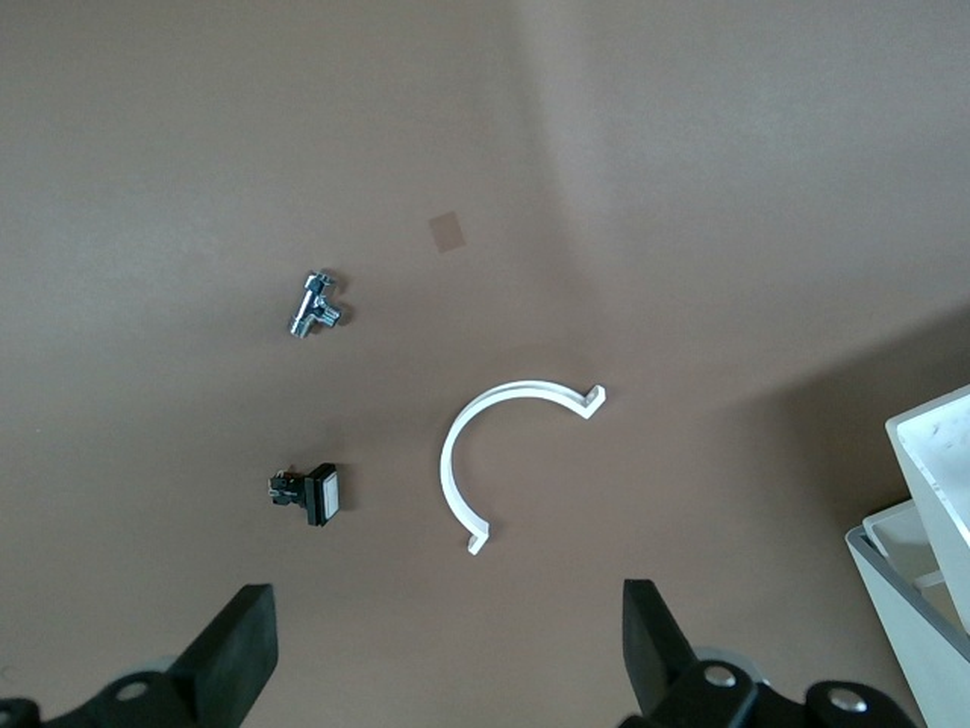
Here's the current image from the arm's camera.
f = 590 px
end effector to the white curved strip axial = 0.36 metres
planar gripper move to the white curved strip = 0.05 metres to the right and 0.01 metres up
